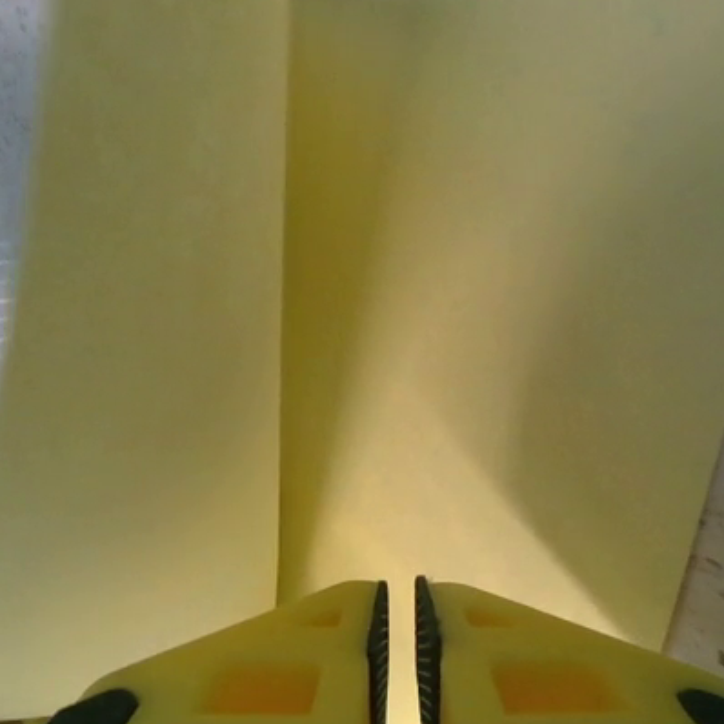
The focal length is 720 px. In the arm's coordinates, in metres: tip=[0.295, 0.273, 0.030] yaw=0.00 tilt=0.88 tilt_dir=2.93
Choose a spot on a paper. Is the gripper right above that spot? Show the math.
Paper: pixel (535, 271)
Where the gripper would land: (515, 553)
Gap right in the picture ≈ 0.002 m
Gap up in the picture ≈ 0.043 m
Picture right, in the arm's axes = (cos(yaw), sin(yaw)) = (cos(0.00), sin(0.00)) = (1.000, 0.000)
Picture up, in the arm's axes = (-sin(yaw), cos(yaw)) = (0.000, 1.000)
Move = gap right * picture right + gap up * picture up = 0.002 * (1.000, 0.000) + 0.043 * (0.000, 1.000) = (0.002, 0.043) m
Target = tip + move = (0.295, 0.273) + (0.002, 0.043) = (0.297, 0.316) m
Length of the move = sqrt(0.002^2 + 0.043^2) = 0.043 m
Lined up (within 0.02 m)? 0.043 >= 0.02, so no
